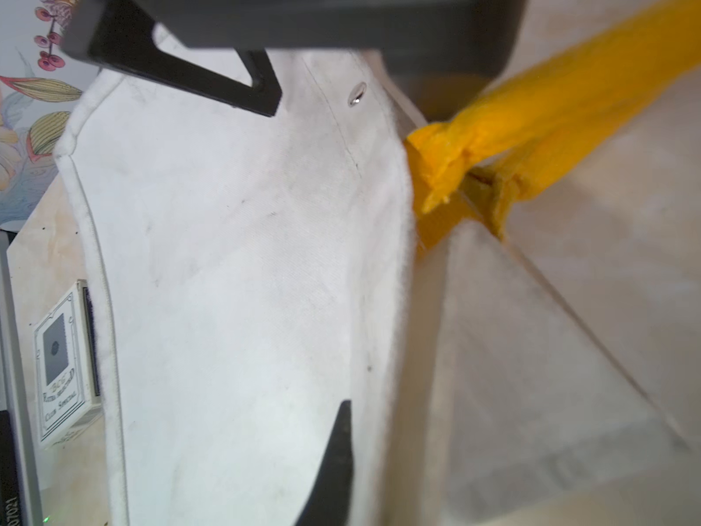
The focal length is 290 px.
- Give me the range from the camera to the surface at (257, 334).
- 15.2 centimetres, roughly.
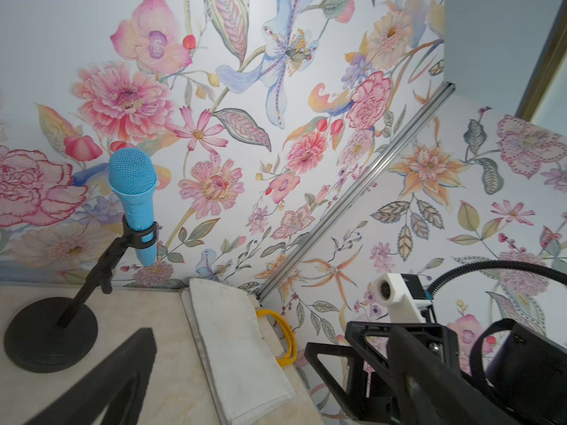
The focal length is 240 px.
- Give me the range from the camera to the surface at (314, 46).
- 44.8 centimetres, roughly.
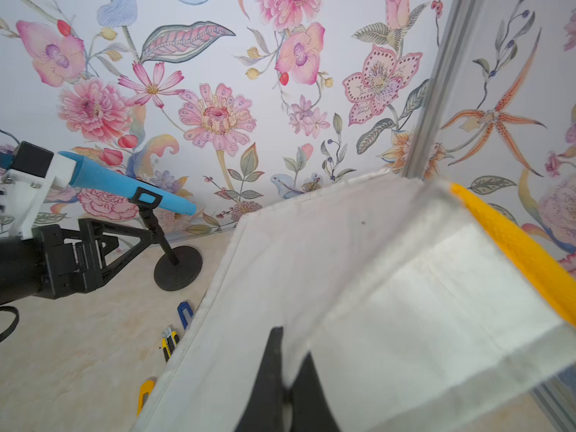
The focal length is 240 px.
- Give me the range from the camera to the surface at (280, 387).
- 6.8 centimetres, roughly.
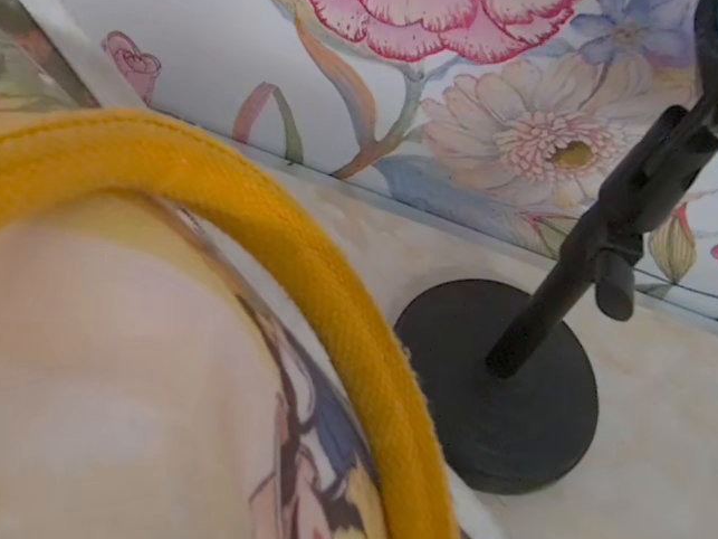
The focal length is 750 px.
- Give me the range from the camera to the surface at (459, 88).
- 42.3 centimetres, roughly.
